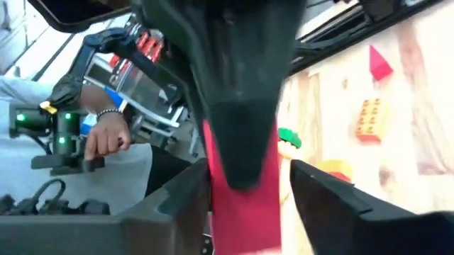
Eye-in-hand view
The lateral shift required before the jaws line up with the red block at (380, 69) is 24 centimetres to the right.
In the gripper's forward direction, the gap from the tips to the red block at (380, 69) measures 29 centimetres.
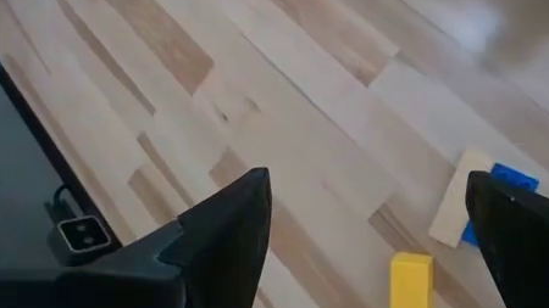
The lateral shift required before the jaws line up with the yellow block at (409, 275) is 5 centimetres to the right.
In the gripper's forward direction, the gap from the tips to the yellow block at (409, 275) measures 15 centimetres.
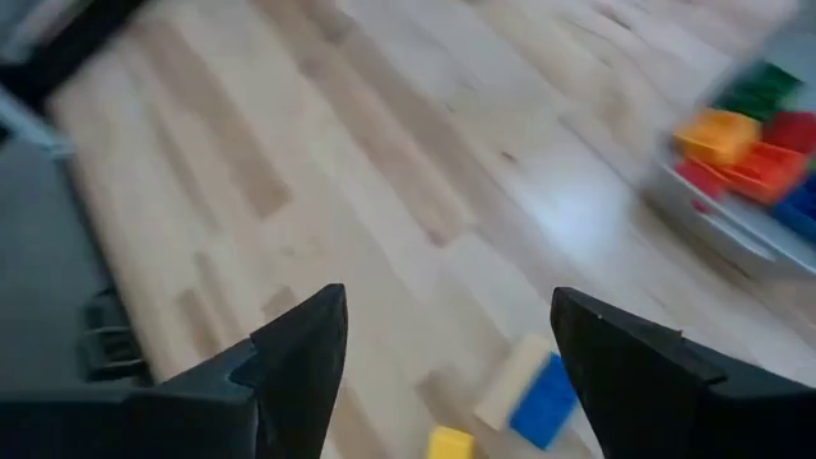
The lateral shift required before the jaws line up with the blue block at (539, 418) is 8 centimetres to the right.
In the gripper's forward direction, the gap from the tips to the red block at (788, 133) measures 20 centimetres.
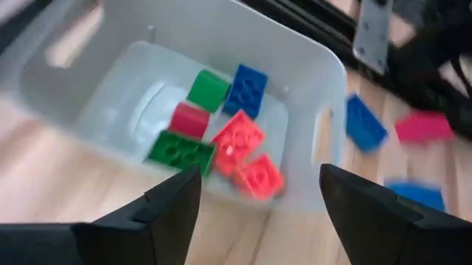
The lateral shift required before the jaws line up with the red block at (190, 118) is 5 centimetres to the left.
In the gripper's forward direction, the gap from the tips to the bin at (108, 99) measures 10 centimetres.
